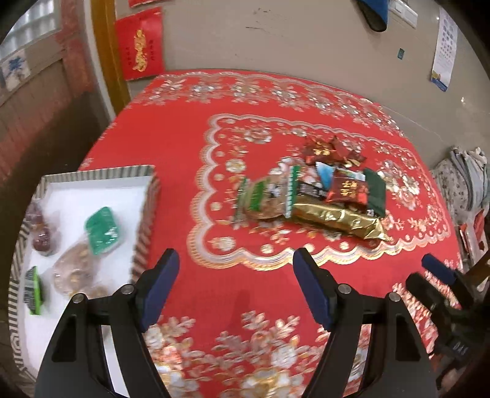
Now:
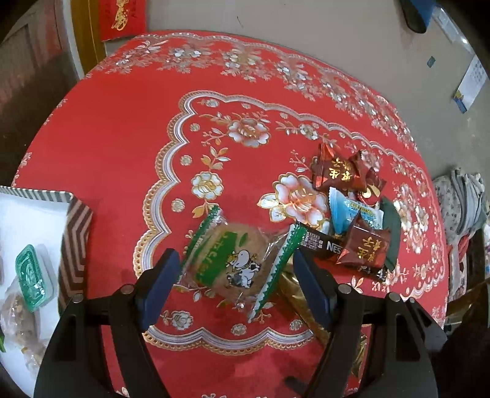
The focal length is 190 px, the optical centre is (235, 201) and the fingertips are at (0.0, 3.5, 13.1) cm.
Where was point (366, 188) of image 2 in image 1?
[346, 160]
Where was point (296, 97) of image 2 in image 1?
[288, 111]
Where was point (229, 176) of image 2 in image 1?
[248, 160]
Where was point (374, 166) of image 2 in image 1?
[355, 149]
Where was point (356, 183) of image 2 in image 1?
[335, 156]
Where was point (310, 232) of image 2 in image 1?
[306, 184]
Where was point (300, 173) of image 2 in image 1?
[295, 156]
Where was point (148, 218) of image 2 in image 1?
[200, 185]
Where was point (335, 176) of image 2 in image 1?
[318, 153]
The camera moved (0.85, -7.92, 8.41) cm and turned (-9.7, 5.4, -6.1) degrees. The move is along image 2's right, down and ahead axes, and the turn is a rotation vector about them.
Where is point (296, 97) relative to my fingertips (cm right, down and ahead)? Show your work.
Same point in image 1: (288, 111)
Lens distortion: too large to triangulate
Estimated depth ≈ 25.5 cm
Right of the camera ≈ 9.6 cm
Down from the camera ≈ -16.3 cm
From the fingertips = (right, down, depth) − fingertips = (9.6, -16.3, 25.5) − (0.0, 3.5, 13.1) = (9.6, -19.8, 12.4) cm
Would closing now pinch that exact spot? no
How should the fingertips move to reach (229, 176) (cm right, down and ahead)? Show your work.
Same point in image 1: (248, 160)
Lens distortion: small
Corrected for the turn = (248, 160) rotated by (9.7, -5.4, 6.1) degrees = (237, 126)
Disparity in y = 126 − 176 = -50 px
Pixels from centre = 126 − 201 = -75 px
Depth = (focal length × move down − pixels from centre × move ahead) / disparity = (190 × (-7.92) − (-75) × 8.41) / (-50) = (-1504.8 − (-630.75)) / (-50) = -874.05 / (-50) = 17.5 cm
Right of the camera = (x − centre x) × depth / focal length = (229 − 235) × 17.5 / 190 = -0.6 cm
Down from the camera = (y − centre y) × depth / focal length = (176 − 201) × 17.5 / 190 = -2.3 cm
From the fingertips = (right, down, depth) − fingertips = (-0.6, -2.3, 17.5) − (0.0, 3.5, 13.1) = (-0.6, -5.8, 4.4) cm
Would closing now pinch that exact spot? no
